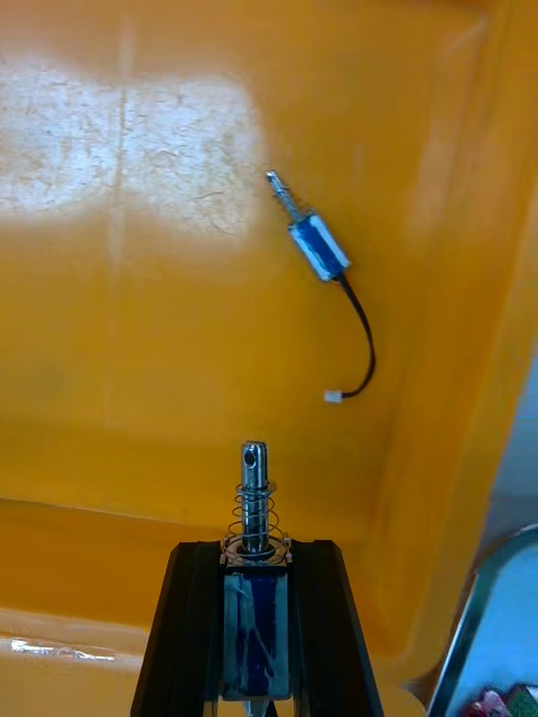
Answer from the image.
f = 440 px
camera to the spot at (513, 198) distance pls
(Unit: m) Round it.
Close to 0.15 m.
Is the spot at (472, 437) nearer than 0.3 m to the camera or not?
Yep
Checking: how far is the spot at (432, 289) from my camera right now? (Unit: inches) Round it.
The camera is 8 in from the spot at (432, 289).
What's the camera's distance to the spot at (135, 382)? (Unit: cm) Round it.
Looks like 23 cm.
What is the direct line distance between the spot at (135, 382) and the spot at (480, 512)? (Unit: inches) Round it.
Approximately 7 in.
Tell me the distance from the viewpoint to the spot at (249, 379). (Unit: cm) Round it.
I'd say 23 cm.
